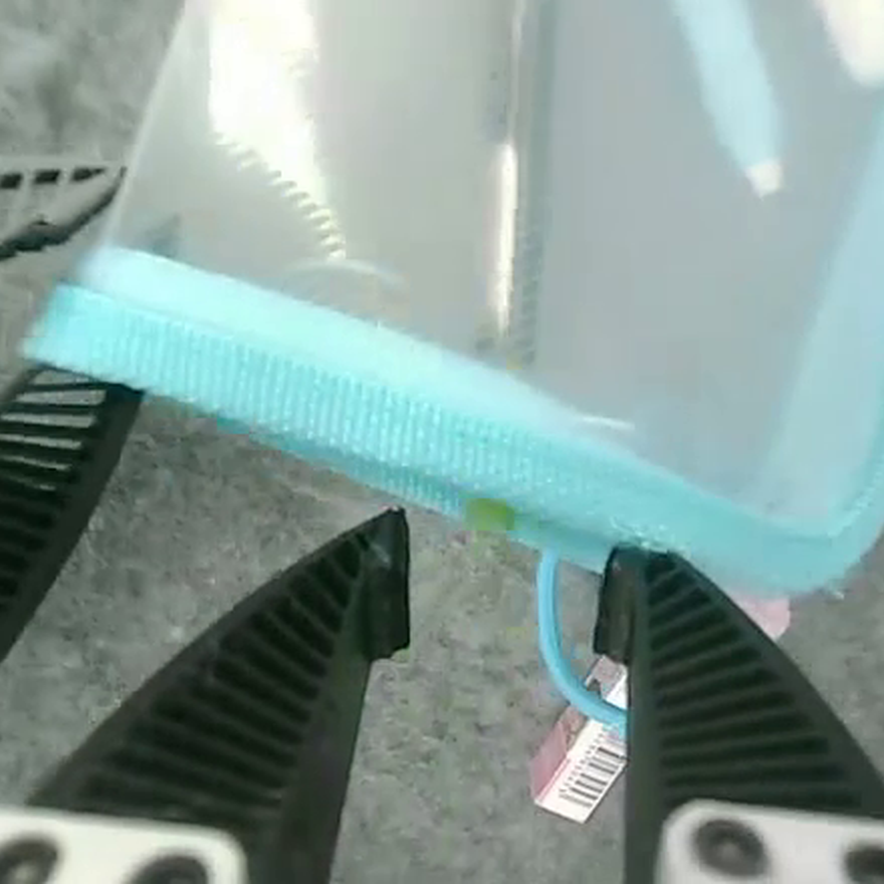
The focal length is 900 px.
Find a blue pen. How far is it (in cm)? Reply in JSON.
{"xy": [708, 1], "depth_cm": 18.2}
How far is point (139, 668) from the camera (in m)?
0.244
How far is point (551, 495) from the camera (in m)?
0.134
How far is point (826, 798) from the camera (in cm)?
8.2
